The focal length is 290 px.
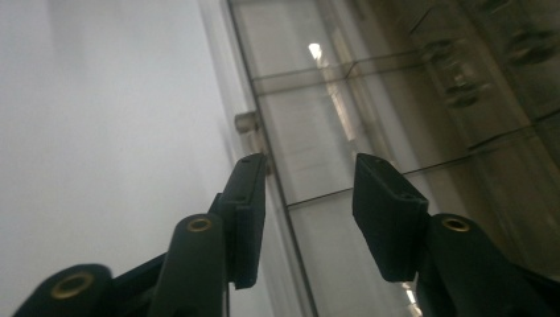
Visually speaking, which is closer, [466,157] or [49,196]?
[49,196]

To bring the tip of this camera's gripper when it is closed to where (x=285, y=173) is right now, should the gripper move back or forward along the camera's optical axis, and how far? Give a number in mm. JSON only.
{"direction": "forward", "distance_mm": 52}

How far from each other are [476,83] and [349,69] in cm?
8.2

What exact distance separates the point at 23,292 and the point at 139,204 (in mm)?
59

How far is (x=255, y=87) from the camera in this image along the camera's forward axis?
179 mm

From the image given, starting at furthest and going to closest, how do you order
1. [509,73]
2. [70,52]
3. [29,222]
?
[70,52] > [29,222] > [509,73]

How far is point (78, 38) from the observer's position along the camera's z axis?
0.171 meters

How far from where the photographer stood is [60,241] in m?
0.136

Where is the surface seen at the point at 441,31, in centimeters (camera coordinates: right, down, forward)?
(7.9, -6.2, 13.9)

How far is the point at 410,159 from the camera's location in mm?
177

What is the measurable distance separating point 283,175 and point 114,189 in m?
0.089

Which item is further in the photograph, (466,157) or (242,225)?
(466,157)

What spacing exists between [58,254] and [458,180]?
0.220m

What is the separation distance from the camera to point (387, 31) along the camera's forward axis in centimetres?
20.5

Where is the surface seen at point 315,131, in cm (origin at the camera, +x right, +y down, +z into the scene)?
(2.1, -1.6, 17.5)

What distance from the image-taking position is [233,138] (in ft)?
0.545

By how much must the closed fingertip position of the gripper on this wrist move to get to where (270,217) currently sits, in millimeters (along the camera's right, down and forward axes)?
(-14, 25, 43)

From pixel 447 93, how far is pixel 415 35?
1.67 inches

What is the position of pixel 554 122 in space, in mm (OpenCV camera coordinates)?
(100, -13, 104)

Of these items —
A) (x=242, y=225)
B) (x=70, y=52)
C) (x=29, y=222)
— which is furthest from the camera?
(x=70, y=52)

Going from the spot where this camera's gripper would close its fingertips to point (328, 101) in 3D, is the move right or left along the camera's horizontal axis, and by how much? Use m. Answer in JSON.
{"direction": "right", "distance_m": 0.022}

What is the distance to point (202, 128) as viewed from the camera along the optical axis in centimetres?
16.5

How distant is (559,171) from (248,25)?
0.179 metres

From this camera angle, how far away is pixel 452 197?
17.0cm

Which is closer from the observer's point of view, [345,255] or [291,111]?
[345,255]

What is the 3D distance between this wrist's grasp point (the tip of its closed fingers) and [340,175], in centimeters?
6.2

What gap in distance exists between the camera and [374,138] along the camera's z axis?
179 mm
